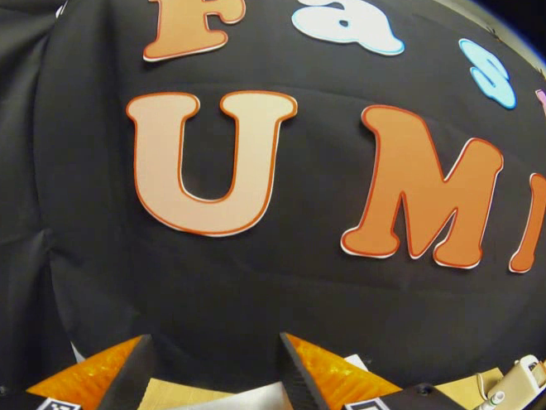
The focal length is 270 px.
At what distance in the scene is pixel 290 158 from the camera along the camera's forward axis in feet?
1.498

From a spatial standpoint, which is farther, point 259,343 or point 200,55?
point 259,343

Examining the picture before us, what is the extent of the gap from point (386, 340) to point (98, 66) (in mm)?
990

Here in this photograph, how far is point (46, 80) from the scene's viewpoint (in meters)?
0.424

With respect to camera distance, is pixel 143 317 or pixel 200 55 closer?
pixel 200 55

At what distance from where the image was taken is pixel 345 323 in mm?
488

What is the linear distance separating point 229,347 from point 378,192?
481 mm

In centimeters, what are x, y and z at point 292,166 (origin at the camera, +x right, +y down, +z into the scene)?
(3.5, -7.7, 45.8)

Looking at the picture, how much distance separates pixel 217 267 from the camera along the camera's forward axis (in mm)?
483

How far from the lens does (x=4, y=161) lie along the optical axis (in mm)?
359

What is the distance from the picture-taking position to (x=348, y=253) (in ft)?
1.545

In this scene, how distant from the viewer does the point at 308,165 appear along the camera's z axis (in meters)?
0.457

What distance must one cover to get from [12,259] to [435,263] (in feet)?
3.087

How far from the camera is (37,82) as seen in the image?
41.8cm

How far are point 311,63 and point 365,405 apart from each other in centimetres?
54.2

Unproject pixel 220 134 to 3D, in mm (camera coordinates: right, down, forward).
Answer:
(-89, -146, 456)

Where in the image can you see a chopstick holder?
(515, 391)
